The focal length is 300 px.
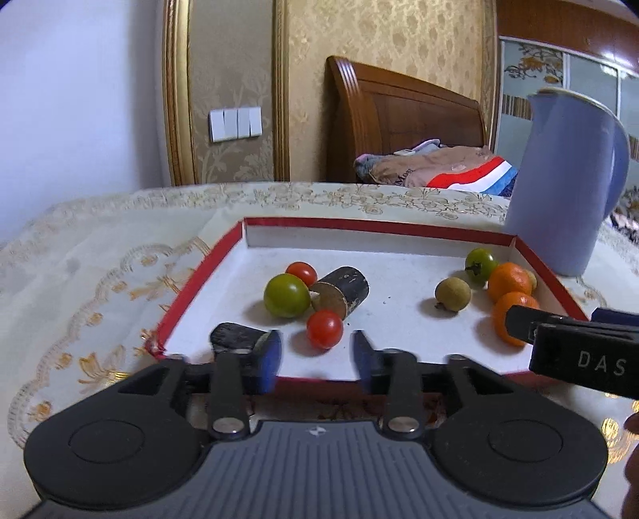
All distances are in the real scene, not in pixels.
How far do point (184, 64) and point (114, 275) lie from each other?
66.0cm

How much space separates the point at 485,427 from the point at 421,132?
164.1cm

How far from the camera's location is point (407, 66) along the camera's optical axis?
132.9cm

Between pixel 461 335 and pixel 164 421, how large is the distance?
8.64 inches

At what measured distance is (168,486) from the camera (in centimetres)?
3.8

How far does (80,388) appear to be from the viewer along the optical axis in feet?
0.505

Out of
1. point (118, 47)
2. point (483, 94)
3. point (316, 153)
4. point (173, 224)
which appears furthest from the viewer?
point (483, 94)

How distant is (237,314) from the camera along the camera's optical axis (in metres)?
0.235

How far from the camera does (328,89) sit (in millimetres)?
1054

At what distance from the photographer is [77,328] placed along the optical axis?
8.02 inches

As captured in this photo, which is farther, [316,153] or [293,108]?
[316,153]

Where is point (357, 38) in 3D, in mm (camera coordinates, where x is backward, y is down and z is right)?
(-1034, -1003, 180)

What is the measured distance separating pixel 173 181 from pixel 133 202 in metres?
0.302

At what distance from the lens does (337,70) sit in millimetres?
979

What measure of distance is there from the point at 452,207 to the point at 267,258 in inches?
13.24

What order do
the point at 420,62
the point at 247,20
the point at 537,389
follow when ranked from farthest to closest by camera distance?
the point at 420,62 → the point at 247,20 → the point at 537,389

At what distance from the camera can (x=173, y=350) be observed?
17.6cm

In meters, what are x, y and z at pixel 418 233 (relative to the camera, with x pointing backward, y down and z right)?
(-0.311, -0.035, 0.110)

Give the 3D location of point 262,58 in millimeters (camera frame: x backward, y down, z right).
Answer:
(-776, -659, -171)

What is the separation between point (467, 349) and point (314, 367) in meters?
0.116

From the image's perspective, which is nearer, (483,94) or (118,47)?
(118,47)

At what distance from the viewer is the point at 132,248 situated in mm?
330
